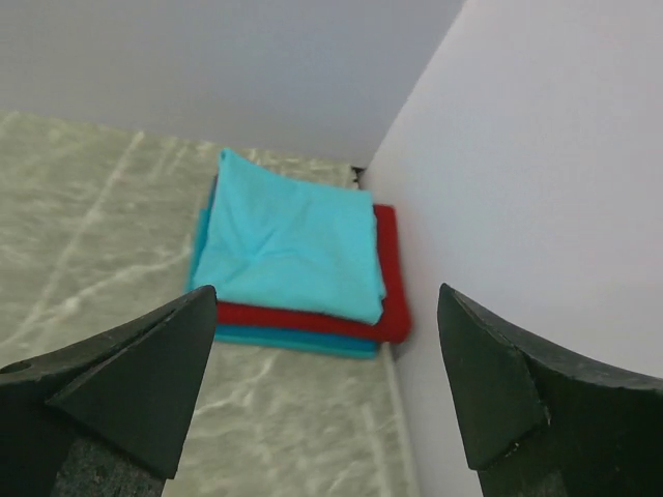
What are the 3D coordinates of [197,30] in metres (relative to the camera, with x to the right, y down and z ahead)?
(-0.167, -0.254, 0.475)

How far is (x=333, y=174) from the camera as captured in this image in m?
0.67

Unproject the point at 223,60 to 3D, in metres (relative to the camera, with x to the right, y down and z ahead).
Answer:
(-0.147, -0.235, 0.512)

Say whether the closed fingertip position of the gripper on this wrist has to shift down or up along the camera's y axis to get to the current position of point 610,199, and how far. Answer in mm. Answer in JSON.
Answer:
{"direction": "up", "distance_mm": 53}

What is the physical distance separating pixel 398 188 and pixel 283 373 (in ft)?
1.01

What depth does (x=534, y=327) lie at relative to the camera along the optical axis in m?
0.35

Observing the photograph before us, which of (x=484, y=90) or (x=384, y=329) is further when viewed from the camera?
(x=384, y=329)

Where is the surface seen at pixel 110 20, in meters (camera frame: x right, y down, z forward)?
(-0.258, -0.255, 0.453)

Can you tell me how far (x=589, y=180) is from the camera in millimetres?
313

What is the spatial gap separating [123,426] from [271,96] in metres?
0.54

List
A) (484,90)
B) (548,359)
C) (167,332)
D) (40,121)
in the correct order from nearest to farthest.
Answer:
(548,359) < (167,332) < (484,90) < (40,121)

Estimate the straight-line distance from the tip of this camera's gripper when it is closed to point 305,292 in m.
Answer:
0.30

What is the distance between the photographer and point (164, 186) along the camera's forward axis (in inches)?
21.36

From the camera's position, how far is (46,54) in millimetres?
475

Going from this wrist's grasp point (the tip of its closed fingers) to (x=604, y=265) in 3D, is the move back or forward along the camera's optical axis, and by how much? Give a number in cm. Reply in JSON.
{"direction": "forward", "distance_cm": 14.8}

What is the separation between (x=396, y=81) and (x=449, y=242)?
250mm

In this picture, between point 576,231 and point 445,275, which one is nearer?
point 576,231

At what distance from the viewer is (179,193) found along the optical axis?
21.50 inches

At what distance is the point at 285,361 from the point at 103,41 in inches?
17.01

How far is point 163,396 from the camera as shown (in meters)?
0.11

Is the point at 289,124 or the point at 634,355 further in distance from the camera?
the point at 289,124

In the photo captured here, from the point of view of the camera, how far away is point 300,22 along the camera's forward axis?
0.48 m

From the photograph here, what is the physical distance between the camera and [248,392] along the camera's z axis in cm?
44.6

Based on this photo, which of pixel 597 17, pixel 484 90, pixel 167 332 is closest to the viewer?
pixel 167 332

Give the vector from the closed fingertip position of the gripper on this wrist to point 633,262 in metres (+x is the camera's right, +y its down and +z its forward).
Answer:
(0.208, -0.007, 0.128)

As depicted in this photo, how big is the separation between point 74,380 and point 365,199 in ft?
1.70

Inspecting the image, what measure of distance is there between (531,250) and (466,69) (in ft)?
0.77
